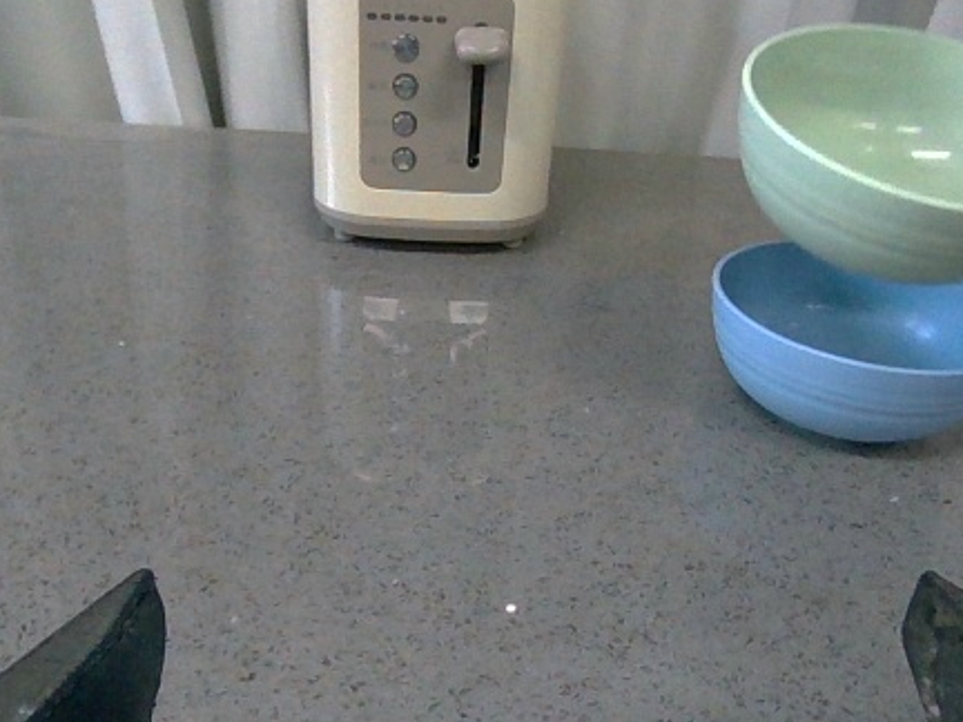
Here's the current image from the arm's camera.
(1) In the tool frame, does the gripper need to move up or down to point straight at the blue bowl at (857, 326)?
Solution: down
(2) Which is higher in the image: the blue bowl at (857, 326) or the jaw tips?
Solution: the blue bowl at (857, 326)
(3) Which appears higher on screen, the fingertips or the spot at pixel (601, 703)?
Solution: the fingertips
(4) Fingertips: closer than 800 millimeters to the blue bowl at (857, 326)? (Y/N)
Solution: Y
